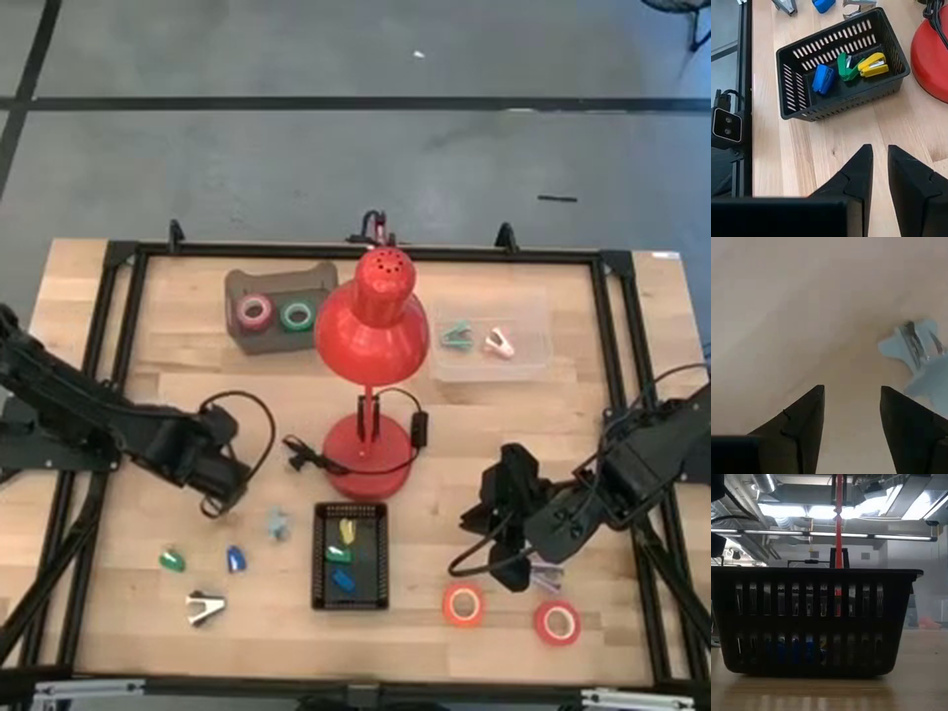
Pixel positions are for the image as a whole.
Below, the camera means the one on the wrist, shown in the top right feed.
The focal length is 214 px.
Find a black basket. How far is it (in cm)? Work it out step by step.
Position in the image: (794, 99)
Opposite edges: (780, 94), (899, 44)
Span in the image = √((899 − 780)² + (94 − 44)²) = 129 px
True span ≈ 15.1 cm
Distance from the camera = focal length × true span ÷ span in the image = 214 × 15.1 ÷ 129 = 25.0 cm
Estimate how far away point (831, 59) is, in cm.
30.3
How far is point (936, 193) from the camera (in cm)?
6.0
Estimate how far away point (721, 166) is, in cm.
55.1
